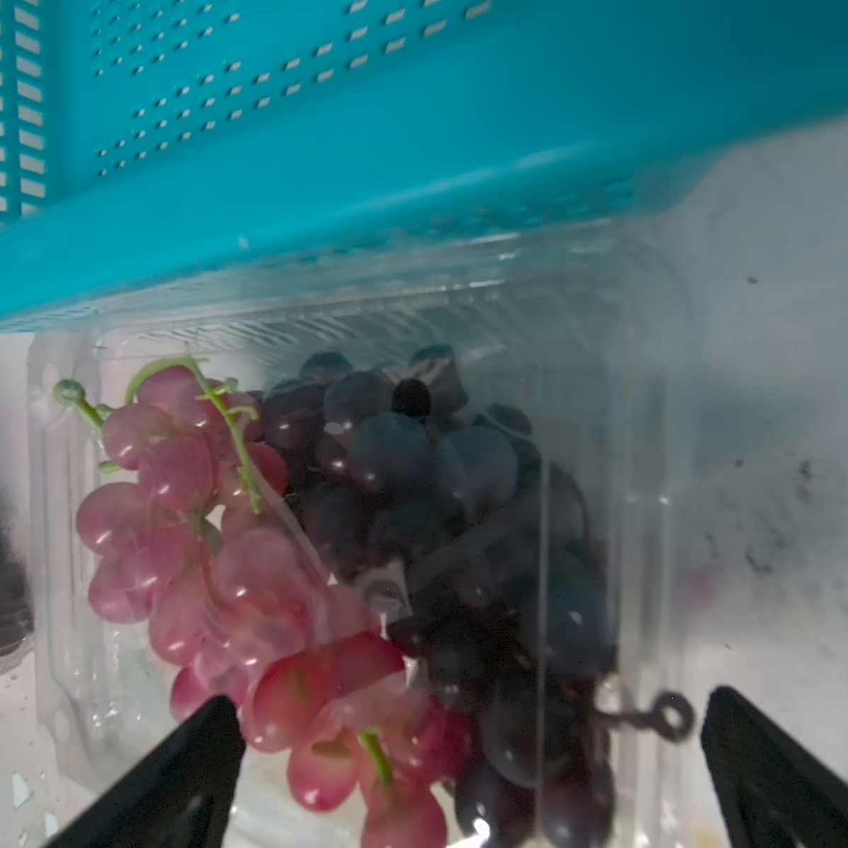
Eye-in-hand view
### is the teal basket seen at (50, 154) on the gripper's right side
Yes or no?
no

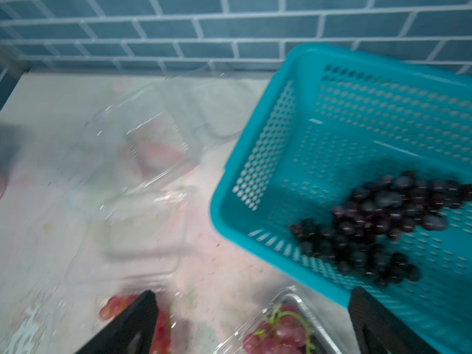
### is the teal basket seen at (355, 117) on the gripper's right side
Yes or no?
yes

